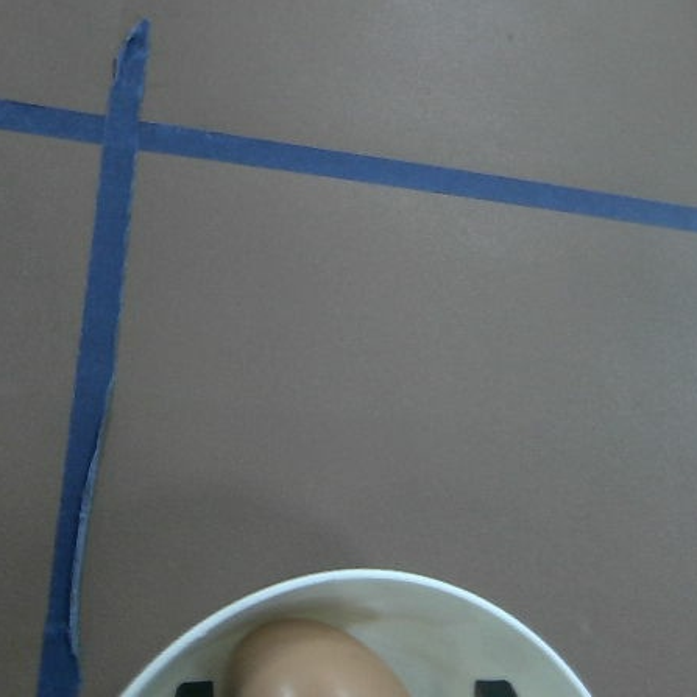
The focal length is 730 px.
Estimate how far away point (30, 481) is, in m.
0.179
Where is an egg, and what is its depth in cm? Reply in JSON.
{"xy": [290, 657], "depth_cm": 15.1}
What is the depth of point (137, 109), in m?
0.218
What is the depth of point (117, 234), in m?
0.204
